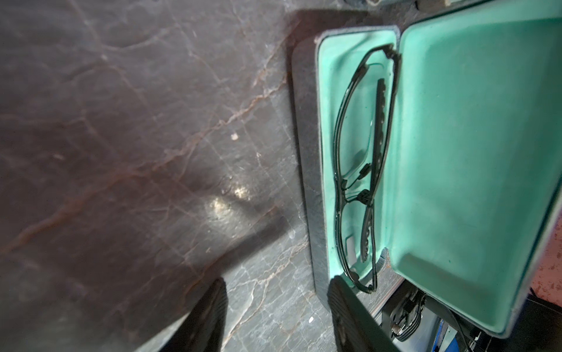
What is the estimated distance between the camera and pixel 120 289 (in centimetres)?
7.5

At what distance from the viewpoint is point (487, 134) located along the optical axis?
3.84 inches

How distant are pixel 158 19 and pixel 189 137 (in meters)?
0.035

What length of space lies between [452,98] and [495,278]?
9.7 centimetres

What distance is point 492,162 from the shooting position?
0.099 m

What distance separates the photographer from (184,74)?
0.069 meters

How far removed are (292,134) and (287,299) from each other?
0.104 meters

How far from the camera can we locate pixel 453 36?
0.096 m

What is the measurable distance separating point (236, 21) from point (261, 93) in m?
0.025

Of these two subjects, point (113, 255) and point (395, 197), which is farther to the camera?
point (395, 197)

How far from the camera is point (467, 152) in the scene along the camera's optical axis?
0.107 m

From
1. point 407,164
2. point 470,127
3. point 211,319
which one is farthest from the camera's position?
point 407,164

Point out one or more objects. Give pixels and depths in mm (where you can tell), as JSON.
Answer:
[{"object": "table", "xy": [136, 136], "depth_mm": 66}, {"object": "glasses case", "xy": [471, 152]}]

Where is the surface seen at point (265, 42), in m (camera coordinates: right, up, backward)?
(-0.006, 0.052, -0.082)

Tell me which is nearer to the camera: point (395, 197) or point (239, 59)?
point (239, 59)

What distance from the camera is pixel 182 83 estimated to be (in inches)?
2.73

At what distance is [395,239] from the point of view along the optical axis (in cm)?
15.5

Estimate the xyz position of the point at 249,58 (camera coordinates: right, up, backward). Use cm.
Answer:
(-1.2, 4.4, -8.0)
